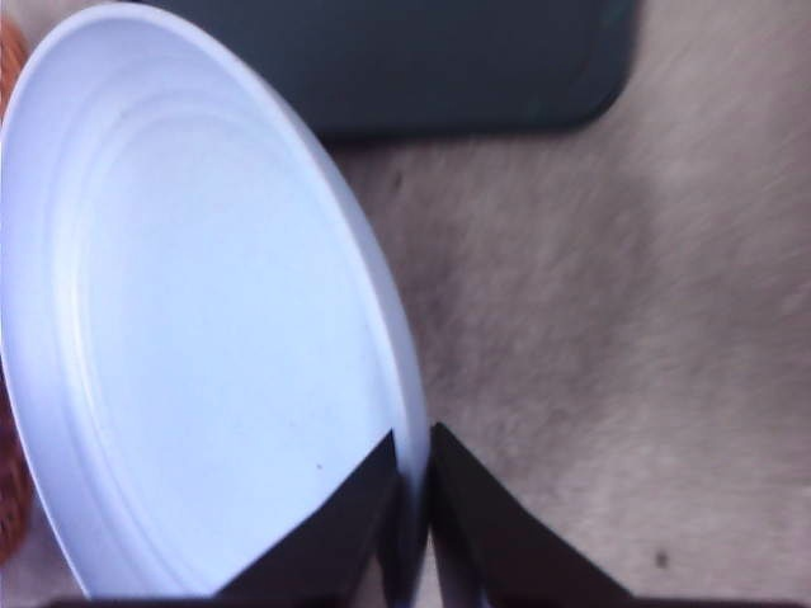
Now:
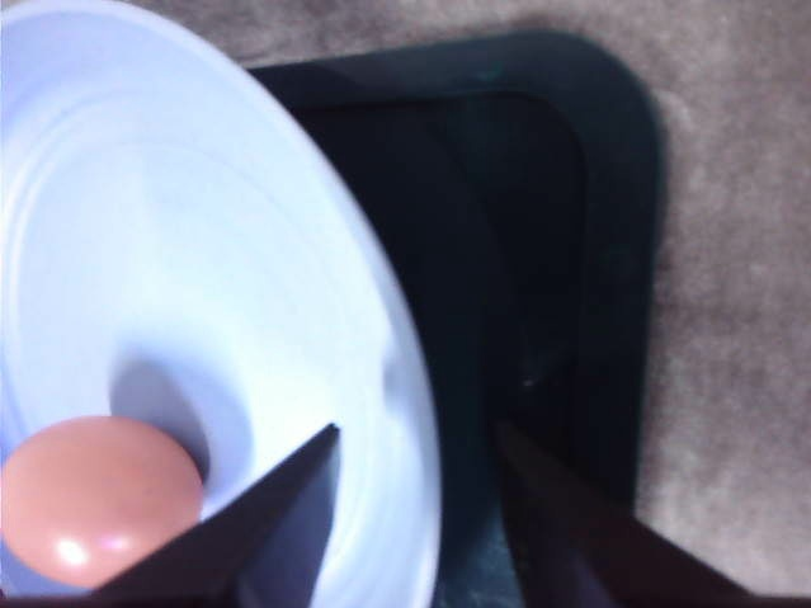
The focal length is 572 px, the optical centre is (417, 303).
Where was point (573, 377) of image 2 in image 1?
out of view
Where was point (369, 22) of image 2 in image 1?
out of view
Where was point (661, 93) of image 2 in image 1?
out of view
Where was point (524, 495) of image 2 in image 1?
on the gripper
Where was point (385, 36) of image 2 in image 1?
out of view
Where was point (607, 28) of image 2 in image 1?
out of view
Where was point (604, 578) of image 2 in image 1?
on the gripper
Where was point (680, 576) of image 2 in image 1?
on the gripper
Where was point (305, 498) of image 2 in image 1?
on the gripper
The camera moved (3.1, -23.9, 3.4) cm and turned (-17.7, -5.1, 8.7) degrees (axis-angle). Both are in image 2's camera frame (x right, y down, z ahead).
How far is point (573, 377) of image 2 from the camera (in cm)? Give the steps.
In image 1: out of view, so can't triangulate
Estimated depth ≈ 11.4 cm
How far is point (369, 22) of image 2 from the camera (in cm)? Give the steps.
In image 1: out of view, so can't triangulate
Estimated depth ≈ 12.0 cm
